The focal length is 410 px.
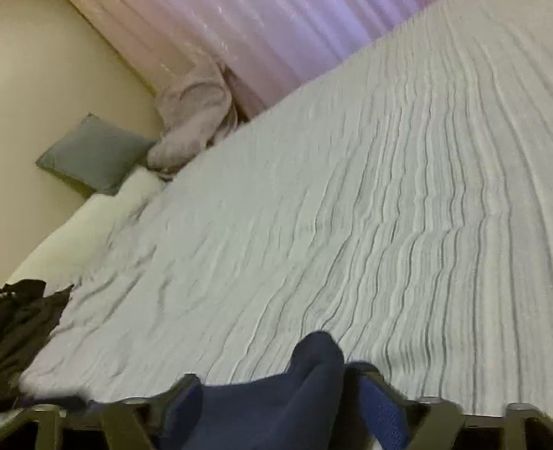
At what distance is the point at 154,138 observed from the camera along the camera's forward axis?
2.109 meters

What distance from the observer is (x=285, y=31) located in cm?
189.7

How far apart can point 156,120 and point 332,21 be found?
1.161 metres

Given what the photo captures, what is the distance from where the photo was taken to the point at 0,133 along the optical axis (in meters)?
1.663

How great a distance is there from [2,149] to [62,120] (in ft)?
1.220

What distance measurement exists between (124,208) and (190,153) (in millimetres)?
427

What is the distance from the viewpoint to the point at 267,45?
1979 mm

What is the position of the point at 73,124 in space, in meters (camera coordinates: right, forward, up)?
(-1.068, 1.955, 0.563)

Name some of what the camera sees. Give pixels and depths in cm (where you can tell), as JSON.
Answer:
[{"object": "navy fabric", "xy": [266, 425]}, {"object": "grey cushion", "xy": [95, 159], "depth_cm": 189.0}]

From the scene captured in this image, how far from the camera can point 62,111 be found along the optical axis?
1.928 meters

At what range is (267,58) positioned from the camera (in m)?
2.030

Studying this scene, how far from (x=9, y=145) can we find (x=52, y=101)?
370 mm

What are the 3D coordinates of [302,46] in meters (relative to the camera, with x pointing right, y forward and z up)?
(0.124, 1.916, 0.899)

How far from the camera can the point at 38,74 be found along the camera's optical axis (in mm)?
1888

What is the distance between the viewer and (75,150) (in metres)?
1.866
